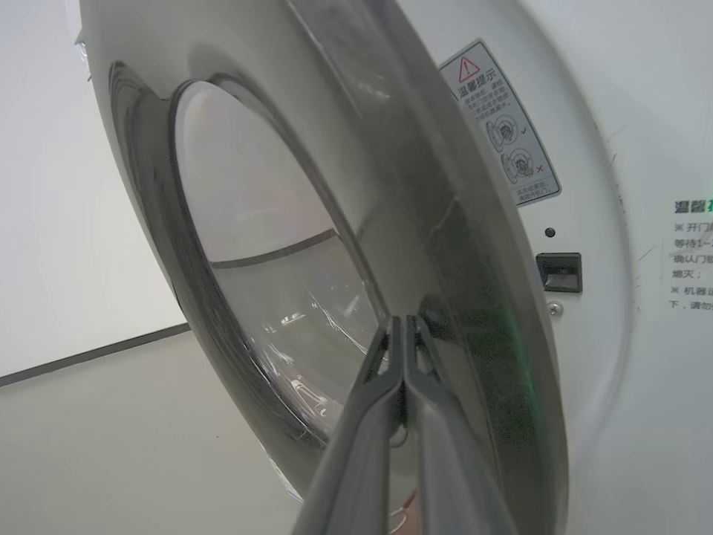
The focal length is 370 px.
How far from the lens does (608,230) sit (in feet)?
0.482

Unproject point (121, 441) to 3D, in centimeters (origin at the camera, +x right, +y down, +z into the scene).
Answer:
(-61.2, 45.4, 99.2)

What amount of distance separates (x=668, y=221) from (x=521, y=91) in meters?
0.079

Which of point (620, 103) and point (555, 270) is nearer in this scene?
point (620, 103)

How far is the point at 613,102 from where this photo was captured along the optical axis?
122mm

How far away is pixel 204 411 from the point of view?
100.5 cm

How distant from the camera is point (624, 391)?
166mm

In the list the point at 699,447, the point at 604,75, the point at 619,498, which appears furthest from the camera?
the point at 619,498

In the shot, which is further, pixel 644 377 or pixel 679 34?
pixel 644 377

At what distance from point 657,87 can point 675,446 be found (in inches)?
6.06

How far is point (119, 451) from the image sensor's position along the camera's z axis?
3.129 ft

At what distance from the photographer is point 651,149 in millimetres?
116

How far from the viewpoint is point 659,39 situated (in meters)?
0.104

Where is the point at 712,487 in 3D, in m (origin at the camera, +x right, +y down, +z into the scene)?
(0.160, 0.099, 0.143)

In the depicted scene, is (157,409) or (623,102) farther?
(157,409)

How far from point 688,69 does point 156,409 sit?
1.283 meters

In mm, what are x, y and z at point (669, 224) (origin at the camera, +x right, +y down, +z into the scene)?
(114, -16, 120)

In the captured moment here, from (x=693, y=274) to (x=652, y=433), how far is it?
8.5cm

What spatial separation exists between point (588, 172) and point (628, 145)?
20 millimetres

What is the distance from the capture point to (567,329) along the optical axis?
179 mm

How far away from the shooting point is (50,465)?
98.0cm

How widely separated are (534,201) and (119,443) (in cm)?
117.9

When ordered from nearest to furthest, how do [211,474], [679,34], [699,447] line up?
[679,34] → [699,447] → [211,474]
